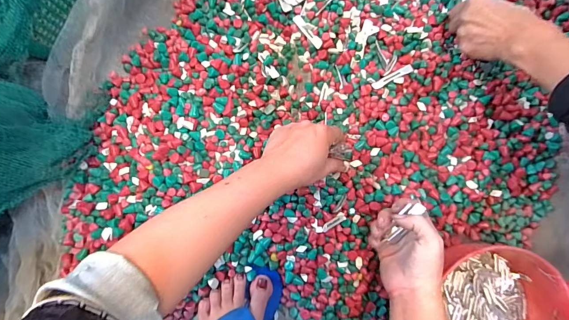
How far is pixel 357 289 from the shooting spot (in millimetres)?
456

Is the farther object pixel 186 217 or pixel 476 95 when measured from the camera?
pixel 476 95

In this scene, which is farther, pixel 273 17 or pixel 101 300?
pixel 273 17

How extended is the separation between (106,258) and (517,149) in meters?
0.530

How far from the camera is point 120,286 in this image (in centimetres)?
24.9

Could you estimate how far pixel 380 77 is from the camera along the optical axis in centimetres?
47.6

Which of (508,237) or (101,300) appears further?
(508,237)

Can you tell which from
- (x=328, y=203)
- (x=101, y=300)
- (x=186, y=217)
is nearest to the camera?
(x=101, y=300)

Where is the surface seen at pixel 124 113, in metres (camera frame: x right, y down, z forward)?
(-0.229, -0.067, 0.472)

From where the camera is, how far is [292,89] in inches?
19.75

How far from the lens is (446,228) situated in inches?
18.42

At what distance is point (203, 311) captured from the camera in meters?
0.451

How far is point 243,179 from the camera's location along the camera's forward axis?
0.344 m

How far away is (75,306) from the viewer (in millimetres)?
227

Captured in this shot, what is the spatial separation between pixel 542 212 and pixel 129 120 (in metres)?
0.624

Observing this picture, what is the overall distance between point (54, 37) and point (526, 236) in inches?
28.90

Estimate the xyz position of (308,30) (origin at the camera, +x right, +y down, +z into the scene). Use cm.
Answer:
(3.6, -19.3, 49.2)

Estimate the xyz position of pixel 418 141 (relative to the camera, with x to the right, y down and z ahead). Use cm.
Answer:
(19.7, -2.8, 48.2)

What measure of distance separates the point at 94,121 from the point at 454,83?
527 millimetres

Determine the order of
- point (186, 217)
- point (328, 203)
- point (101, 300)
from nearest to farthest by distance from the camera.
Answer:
point (101, 300), point (186, 217), point (328, 203)

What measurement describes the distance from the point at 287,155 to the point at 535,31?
0.317 meters

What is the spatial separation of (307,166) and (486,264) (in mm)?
326

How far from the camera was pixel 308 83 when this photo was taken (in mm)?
501
